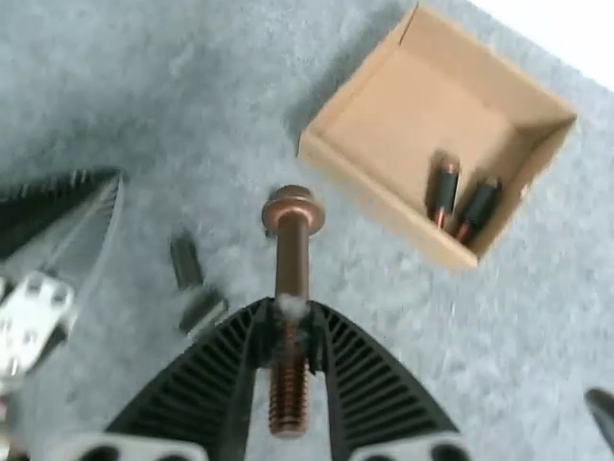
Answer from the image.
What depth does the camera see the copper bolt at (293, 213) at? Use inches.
6.2 inches.
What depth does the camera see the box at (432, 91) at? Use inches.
14.5 inches.
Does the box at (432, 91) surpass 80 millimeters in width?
Yes.
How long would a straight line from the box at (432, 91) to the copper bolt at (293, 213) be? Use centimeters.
26.0 centimeters.
